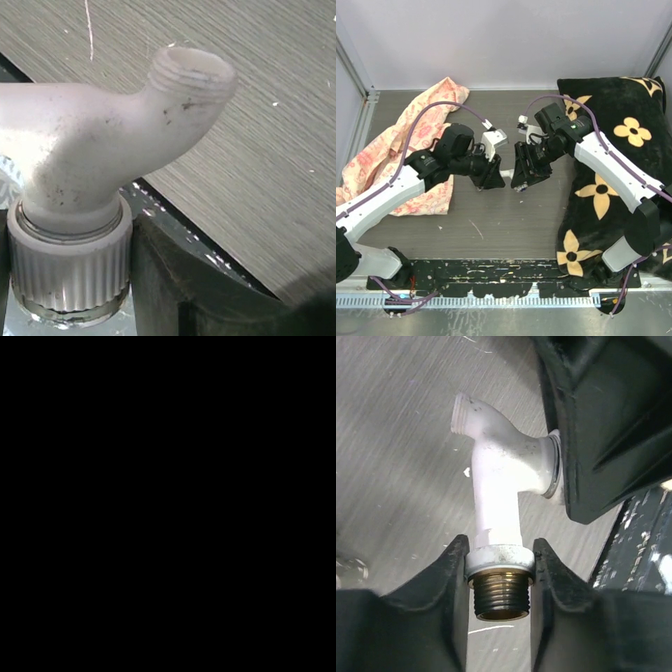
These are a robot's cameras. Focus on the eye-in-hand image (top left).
the ribbed round knob at pixel x=70, y=262 distance from lens ... 0.115 m
measured depth of the spot at pixel x=123, y=222 ... 0.124 m
distance the spot at pixel x=205, y=292 to the ribbed round knob at pixel x=70, y=262 ... 0.047 m
greater camera distance (the spot at pixel x=79, y=278, the spot at pixel x=106, y=53) ... the spot at pixel x=106, y=53
Euclidean distance the spot at pixel x=219, y=27 to the spot at pixel x=60, y=247 ... 0.213 m
sensor-to-spot at pixel x=39, y=112 distance ... 0.104 m
the spot at pixel x=219, y=27 depth (from camera) ... 0.289 m
